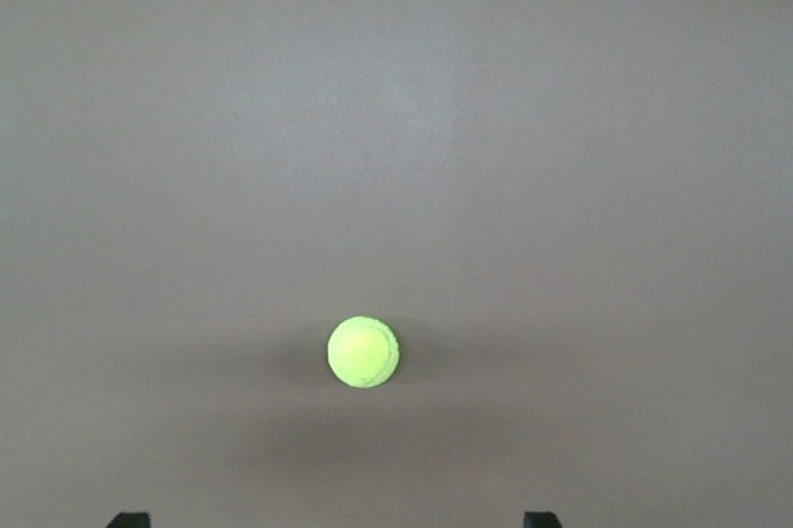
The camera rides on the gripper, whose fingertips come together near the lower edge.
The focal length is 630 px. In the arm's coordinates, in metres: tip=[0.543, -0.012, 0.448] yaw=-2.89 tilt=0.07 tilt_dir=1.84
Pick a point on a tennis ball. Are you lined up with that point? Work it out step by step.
Tennis ball: at (363, 351)
Spot straight below the gripper: (367, 274)
Gap right in the image ~ -0.005 m
Gap up in the image ~ -0.063 m
Image right, in the arm's axes = (cos(yaw), sin(yaw)) = (cos(-2.89), sin(-2.89)) = (-0.969, -0.249)
Image up, in the arm's axes = (-sin(yaw), cos(yaw)) = (0.249, -0.969)
Move = gap right * image right + gap up * image up = -0.005 * (-0.969, -0.249) + (-0.063) * (0.249, -0.969) = (-0.011, 0.062) m
Target = tip + move = (0.543, -0.012) + (-0.011, 0.062) = (0.532, 0.050) m
Length of the move = sqrt((-0.011)**2 + 0.062**2) = 0.063 m
Lined up (within 0.02 m)? 0.063 >= 0.02, so no
